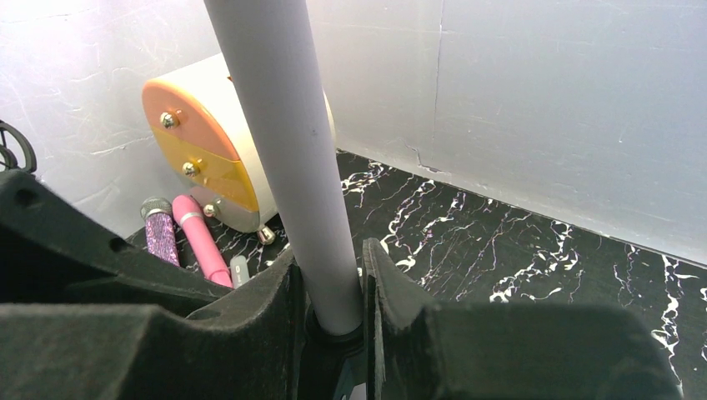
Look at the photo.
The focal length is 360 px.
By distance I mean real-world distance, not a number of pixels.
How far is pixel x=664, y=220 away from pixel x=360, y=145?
49 cm or so.
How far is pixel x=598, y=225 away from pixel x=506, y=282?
17 cm or so.
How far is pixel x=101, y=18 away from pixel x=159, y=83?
19 cm or so.
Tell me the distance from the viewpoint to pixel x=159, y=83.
About 44 cm.
